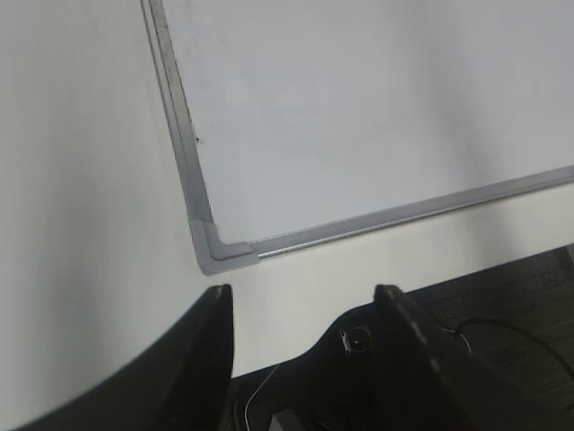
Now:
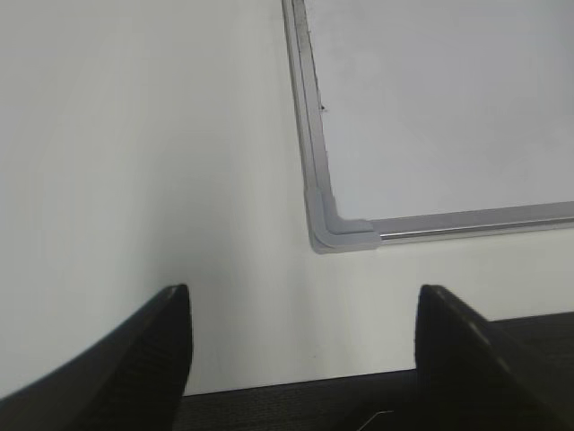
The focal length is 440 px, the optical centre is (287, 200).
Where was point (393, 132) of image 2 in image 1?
[263, 158]
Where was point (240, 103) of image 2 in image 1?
[116, 140]
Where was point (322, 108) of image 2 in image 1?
[197, 139]
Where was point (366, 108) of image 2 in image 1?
[237, 136]
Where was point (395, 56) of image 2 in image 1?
[259, 82]
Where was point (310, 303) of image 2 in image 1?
hidden
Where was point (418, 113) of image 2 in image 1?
[283, 137]
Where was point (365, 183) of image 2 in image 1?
[242, 209]
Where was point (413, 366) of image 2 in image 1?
[292, 359]
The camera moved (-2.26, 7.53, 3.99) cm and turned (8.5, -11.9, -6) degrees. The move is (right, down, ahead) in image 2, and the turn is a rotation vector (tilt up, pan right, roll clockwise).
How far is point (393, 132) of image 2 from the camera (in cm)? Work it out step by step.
Match in image 1: (263, 158)
Lens distortion: small
With the camera's turn undone = (263, 158) rotated by (-8.5, 11.9, 6) degrees = (356, 226)
Disparity in y = 226 - 132 = 94 px
Pixels from centre = 226 - 200 = 26 px
Depth = (focal length · move down - pixels from centre · move ahead) / disparity = (440 · 7.53 - 26 · 3.99) / 94 = (3313.2 - 103.74) / 94 = 3209.46 / 94 = 34.1 cm
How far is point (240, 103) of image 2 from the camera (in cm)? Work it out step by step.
Match in image 1: (116, 140)
Lens distortion: small
With the camera's turn undone = (116, 140) rotated by (-8.5, 11.9, 6) degrees = (219, 195)
Disparity in y = 195 - 103 = 92 px
Pixels from centre = 195 - 200 = -5 px
Depth = (focal length · move down - pixels from centre · move ahead) / disparity = (440 · 7.53 - (-5) · 3.99) / 92 = (3313.2 - (-19.95)) / 92 = 3333.15 / 92 = 36.2 cm
